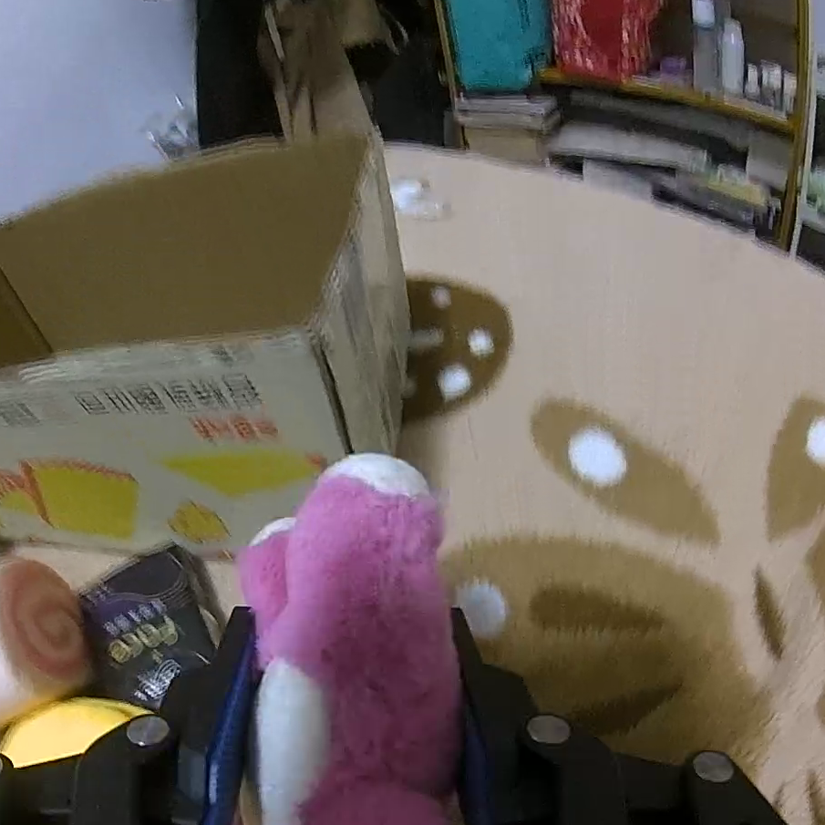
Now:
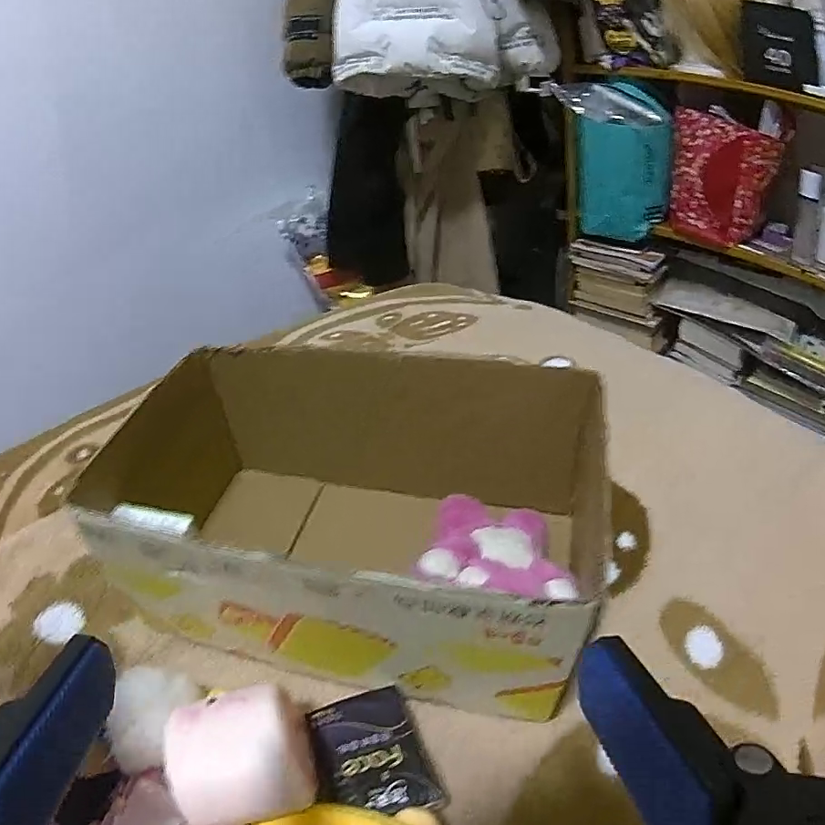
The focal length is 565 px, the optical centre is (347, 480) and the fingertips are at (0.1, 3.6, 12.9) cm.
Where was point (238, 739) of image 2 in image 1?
out of view
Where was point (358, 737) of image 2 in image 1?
[124, 611]
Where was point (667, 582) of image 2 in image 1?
[538, 382]
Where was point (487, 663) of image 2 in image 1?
[237, 480]
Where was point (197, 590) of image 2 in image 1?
out of view
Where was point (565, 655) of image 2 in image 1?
[326, 452]
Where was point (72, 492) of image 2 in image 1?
out of view
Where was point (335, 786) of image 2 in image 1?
[103, 676]
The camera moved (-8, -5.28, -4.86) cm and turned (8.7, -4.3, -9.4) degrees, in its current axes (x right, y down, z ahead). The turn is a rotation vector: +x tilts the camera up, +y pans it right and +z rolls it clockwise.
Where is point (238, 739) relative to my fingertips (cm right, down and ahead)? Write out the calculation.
Same point in image 1: out of view, so can't triangulate
Depth by eye ~ 19.5 cm
Right of the camera ~ -4.1 cm
Down from the camera ~ 9.8 cm
From the fingertips = (right, down, depth) - fingertips = (-4.1, 9.8, 19.5) - (0.1, 3.6, 12.9) = (-4.2, 6.2, 6.6) cm
Between the fingers? no
